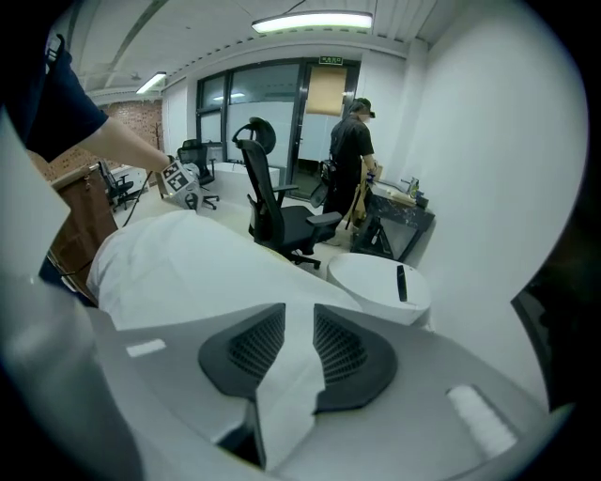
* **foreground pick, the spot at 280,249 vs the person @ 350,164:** spot at 280,249
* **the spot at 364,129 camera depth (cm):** 97.8
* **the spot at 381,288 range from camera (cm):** 69.6
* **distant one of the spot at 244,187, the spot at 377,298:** spot at 244,187
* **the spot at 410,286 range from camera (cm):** 67.7
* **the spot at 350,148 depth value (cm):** 110.9
